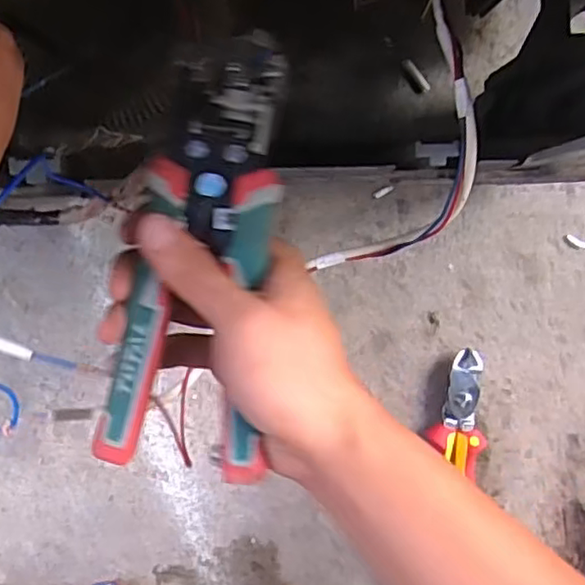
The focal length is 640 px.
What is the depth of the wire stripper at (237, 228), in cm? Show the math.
Edge pixels: (254, 31), (229, 480)
Real size ~ 21.4 cm
Size in pixels = sqrt((254 - 229)**2 + (480 - 31)**2) = 450 px
Depth = focal length * real size / size in pixels = 640 * 21.4 / 450 = 30.4 cm
